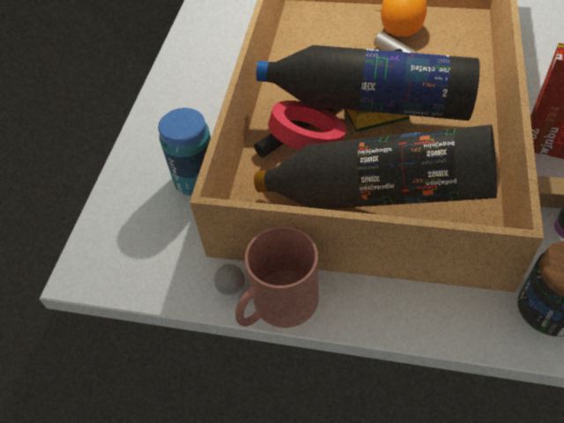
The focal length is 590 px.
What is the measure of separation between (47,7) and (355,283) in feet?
7.895

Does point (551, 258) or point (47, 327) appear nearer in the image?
point (551, 258)

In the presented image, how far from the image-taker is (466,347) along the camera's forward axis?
691 millimetres

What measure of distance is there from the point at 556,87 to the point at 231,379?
108.9 centimetres

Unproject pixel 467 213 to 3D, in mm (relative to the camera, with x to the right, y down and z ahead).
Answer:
(254, 3, 803)

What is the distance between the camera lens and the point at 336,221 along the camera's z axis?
26.56 inches

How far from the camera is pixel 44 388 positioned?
5.073 feet

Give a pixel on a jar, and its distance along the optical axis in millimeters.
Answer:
(184, 145), 768 millimeters

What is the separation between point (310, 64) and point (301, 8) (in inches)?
13.60

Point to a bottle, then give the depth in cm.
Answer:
(389, 170), 70.1 cm

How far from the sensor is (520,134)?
74.6 cm

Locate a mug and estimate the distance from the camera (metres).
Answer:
[280, 267], 0.759 metres

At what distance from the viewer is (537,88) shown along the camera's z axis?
946 mm

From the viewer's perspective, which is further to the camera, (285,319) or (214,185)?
(214,185)

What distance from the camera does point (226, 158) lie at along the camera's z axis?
31.64 inches

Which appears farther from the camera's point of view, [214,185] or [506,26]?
[506,26]

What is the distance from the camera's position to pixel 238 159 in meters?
0.876

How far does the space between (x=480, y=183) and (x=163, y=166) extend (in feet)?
1.532

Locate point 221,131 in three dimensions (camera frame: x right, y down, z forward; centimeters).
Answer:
(-7.9, -10.5, 76.7)

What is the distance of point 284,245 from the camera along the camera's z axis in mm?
719
